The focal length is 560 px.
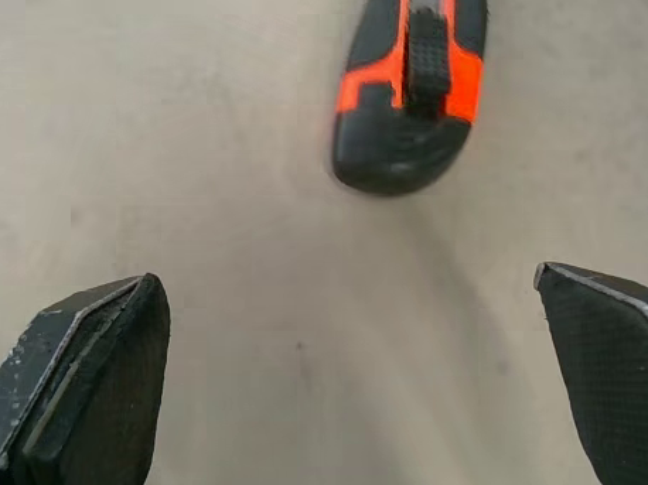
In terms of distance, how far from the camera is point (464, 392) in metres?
0.123

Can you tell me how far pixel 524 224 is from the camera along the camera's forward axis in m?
0.140

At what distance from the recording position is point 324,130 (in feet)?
0.481

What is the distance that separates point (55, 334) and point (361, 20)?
12.4cm

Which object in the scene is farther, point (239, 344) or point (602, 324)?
point (239, 344)

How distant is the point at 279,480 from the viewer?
112 millimetres

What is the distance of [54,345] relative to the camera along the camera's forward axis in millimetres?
66

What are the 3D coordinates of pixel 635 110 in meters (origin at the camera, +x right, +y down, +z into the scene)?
(0.084, -0.036, 0.155)

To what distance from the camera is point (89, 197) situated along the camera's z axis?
5.15 inches

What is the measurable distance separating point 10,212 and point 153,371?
6.8 cm

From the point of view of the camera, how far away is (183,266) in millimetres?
127

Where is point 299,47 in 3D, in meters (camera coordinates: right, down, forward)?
(-0.007, -0.053, 0.154)

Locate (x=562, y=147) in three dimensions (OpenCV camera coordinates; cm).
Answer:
(6.2, -2.5, 14.9)

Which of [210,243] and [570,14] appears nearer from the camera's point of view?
[210,243]

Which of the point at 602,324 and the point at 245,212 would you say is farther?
the point at 245,212

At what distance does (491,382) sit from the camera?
12.4cm

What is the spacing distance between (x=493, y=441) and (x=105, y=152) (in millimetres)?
113

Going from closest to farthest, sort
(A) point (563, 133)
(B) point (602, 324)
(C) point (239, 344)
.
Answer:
1. (B) point (602, 324)
2. (C) point (239, 344)
3. (A) point (563, 133)

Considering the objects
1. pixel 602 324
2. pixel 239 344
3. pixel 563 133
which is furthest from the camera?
pixel 563 133

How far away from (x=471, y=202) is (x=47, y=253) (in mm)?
102

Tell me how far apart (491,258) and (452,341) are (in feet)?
0.078

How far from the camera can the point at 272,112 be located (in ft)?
0.476

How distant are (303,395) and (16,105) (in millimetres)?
102
